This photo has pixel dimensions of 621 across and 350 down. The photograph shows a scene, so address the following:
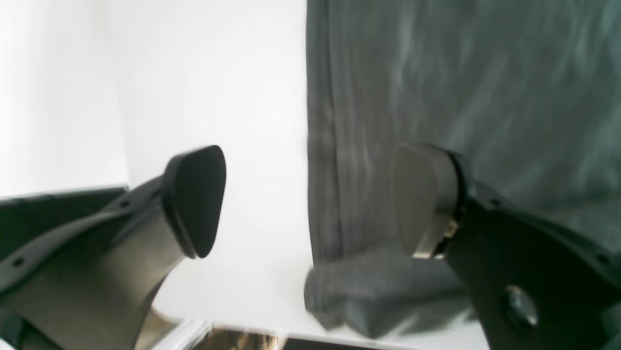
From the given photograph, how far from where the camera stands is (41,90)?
0.396 m

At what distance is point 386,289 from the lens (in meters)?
0.241

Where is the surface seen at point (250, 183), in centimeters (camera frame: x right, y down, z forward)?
(-7.2, 0.7, 29.0)

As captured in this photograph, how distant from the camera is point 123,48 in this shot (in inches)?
12.58

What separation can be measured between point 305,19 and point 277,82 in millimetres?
63

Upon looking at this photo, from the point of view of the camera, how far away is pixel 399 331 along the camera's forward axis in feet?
0.791

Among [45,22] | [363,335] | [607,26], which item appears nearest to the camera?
[607,26]

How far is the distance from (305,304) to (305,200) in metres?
0.111

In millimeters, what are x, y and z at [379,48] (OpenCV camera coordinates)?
(55, -111, 227)

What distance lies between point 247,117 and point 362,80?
0.409ft

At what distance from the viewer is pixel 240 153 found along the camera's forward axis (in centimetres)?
29.0

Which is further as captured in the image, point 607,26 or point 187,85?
point 187,85

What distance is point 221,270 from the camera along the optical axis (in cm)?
31.7

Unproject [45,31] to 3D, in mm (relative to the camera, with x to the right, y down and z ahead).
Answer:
(-403, -218, 383)

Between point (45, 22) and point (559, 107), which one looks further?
point (45, 22)

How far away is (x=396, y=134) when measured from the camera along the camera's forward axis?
9.13 inches

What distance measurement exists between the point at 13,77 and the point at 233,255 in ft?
1.456

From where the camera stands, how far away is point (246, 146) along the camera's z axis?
28.6cm

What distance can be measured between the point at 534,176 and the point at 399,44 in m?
0.149

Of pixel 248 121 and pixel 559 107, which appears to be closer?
pixel 559 107

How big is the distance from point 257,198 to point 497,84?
0.789ft

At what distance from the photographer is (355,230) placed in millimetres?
254

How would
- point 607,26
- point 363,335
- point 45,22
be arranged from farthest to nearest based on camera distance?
1. point 45,22
2. point 363,335
3. point 607,26
